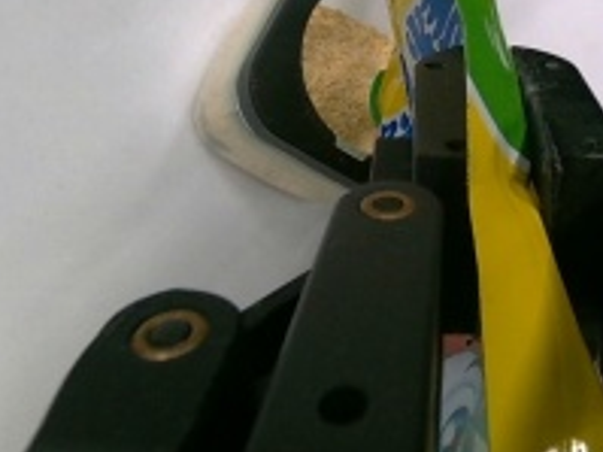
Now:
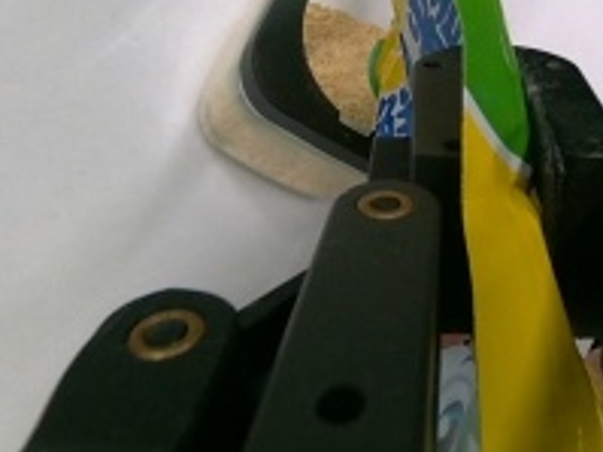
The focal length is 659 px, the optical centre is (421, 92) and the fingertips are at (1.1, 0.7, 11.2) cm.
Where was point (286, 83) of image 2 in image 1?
[282, 106]
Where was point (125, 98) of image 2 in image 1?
[120, 95]
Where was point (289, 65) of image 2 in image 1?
[286, 88]
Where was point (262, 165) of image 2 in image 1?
[257, 168]
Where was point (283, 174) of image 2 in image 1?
[278, 178]
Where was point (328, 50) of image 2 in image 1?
[328, 51]
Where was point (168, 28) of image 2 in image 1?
[165, 23]
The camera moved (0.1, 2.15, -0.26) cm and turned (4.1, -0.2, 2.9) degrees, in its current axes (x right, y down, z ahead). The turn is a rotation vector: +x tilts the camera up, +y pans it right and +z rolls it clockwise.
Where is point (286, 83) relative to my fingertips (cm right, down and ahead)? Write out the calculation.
Match in image 1: (282, 106)
Lens distortion: small
With the camera's turn undone = (282, 106) rotated by (-4.1, 0.2, -2.9) degrees = (286, 160)
Parallax in y = 160 − 83 = 77 px
Pixels from centre = 160 − 92 = 68 px
Depth = (focal length × move down − pixels from centre × move ahead) ÷ parallax = (659 × 2.15 − 68 × (-0.26)) ÷ 77 = (1416.85 − (-17.68)) ÷ 77 = 1434.53 ÷ 77 = 18.6 cm
Right of the camera = (x − centre x) × depth ÷ focal length = (286 − 421) × 18.6 ÷ 659 = -3.8 cm
Down from the camera = (y − centre y) × depth ÷ focal length = (83 − 92) × 18.6 ÷ 659 = -0.3 cm
Offset = (right, down, depth) − fingertips = (-3.8, -0.3, 18.6) − (1.1, 0.7, 11.2) = (-4.9, -1.0, 7.4) cm
Between the fingers? no
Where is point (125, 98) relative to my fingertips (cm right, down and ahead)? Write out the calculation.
Match in image 1: (120, 95)
Lens distortion: small
With the camera's turn undone = (120, 95) rotated by (-4.1, 0.2, -2.9) degrees = (123, 157)
Parallax in y = 157 − 98 = 59 px
Pixels from centre = 157 − 92 = 65 px
Depth = (focal length × move down − pixels from centre × move ahead) ÷ parallax = (659 × 2.15 − 65 × (-0.26)) ÷ 59 = (1416.85 − (-16.9)) ÷ 59 = 1433.75 ÷ 59 = 24.3 cm
Right of the camera = (x − centre x) × depth ÷ focal length = (125 − 421) × 24.3 ÷ 659 = -10.9 cm
Down from the camera = (y − centre y) × depth ÷ focal length = (98 − 92) × 24.3 ÷ 659 = 0.2 cm
Offset = (right, down, depth) − fingertips = (-10.9, 0.2, 24.3) − (1.1, 0.7, 11.2) = (-12.0, -0.5, 13.1) cm
Between the fingers? no
